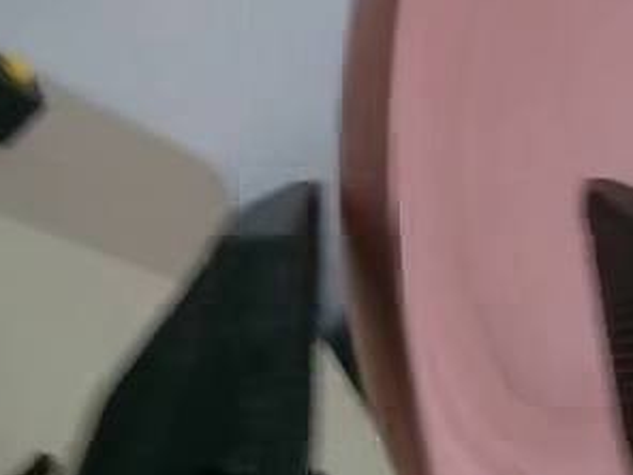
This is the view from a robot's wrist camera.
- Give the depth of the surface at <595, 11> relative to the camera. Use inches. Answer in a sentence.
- The range from the camera to the surface at <595, 11> is 6.5 inches.
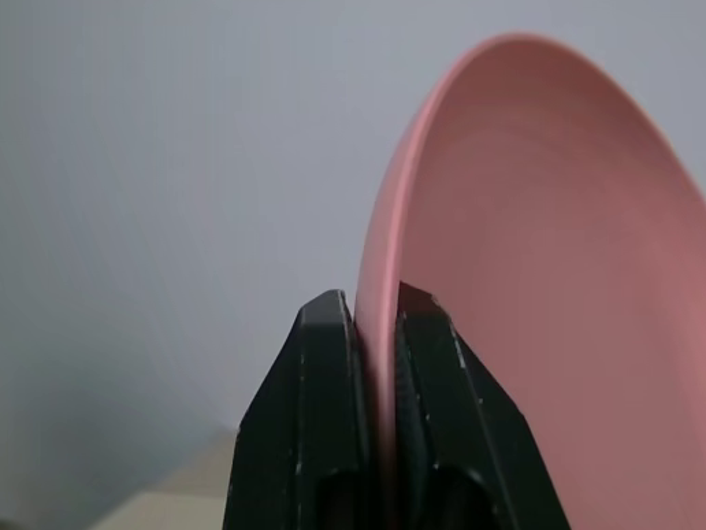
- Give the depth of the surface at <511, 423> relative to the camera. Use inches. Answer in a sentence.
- The range from the camera to the surface at <511, 423> is 2.6 inches.
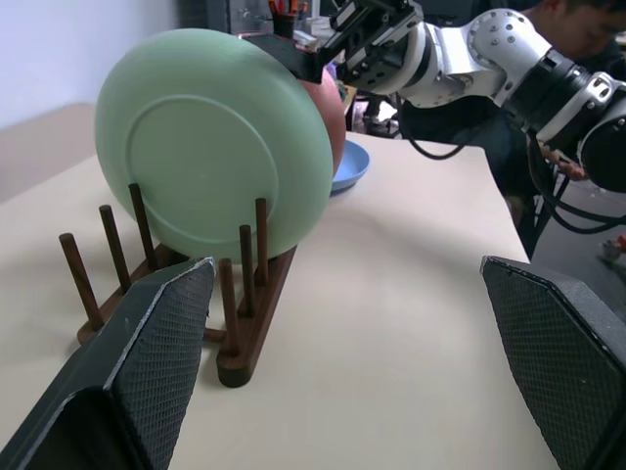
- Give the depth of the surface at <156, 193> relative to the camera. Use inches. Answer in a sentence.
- The range from the camera to the surface at <156, 193> is 11.6 inches.
